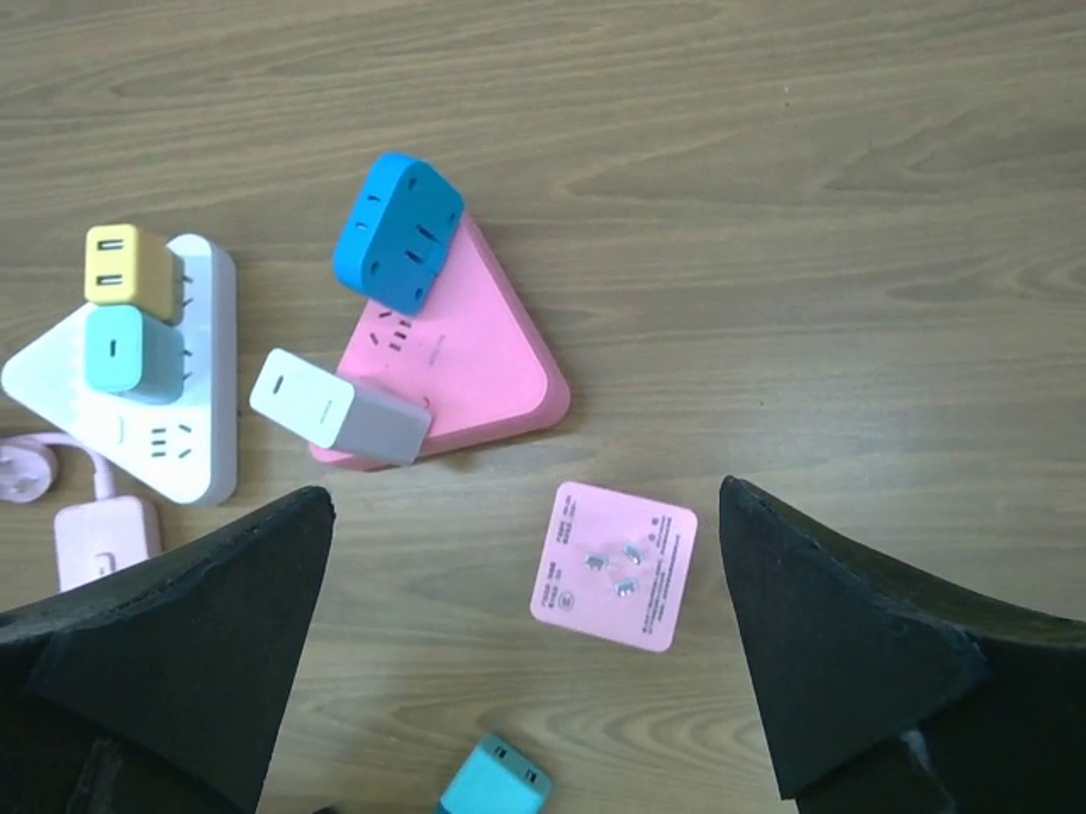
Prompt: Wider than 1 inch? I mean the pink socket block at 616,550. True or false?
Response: true

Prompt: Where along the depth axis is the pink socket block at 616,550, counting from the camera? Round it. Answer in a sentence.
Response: The pink socket block at 616,550 appears at a camera distance of 28 centimetres.

